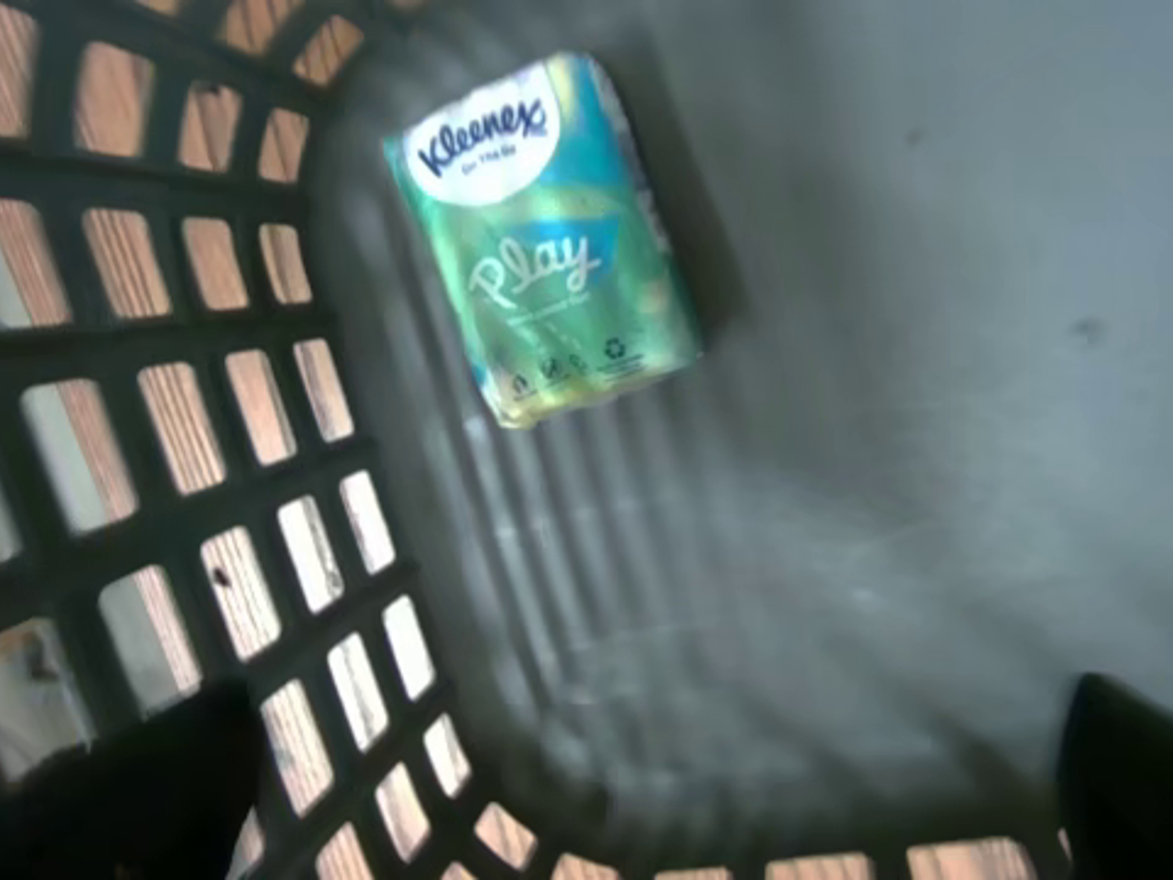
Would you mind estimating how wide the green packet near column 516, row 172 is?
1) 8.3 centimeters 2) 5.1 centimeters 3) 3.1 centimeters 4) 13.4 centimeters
2)
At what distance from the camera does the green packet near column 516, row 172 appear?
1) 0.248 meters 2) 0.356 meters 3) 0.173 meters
3)
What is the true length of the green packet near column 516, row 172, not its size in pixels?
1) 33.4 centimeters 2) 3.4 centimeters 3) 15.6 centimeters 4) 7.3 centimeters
4)
